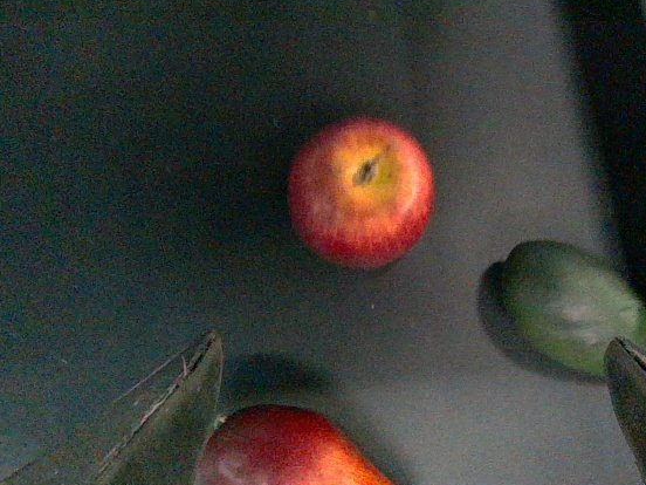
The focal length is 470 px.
Should the gripper move to the right or to the left in order to line up with the green fruit at column 576, row 307?
a) right
b) left
Answer: a) right
Does pushing the gripper 28 centimetres ahead make its fingertips overshoot the apple?
a) Yes
b) No
Answer: a) Yes
To reach the apple, which way would the green fruit at column 576, row 307 need to slide across the image, right or left?
a) right
b) left
Answer: b) left
To put the red-orange pear-shaped fruit at column 300, row 469 at the green fruit at column 576, row 307, which way in the frame must it move? Choose up or down.
a) up
b) down
Answer: a) up
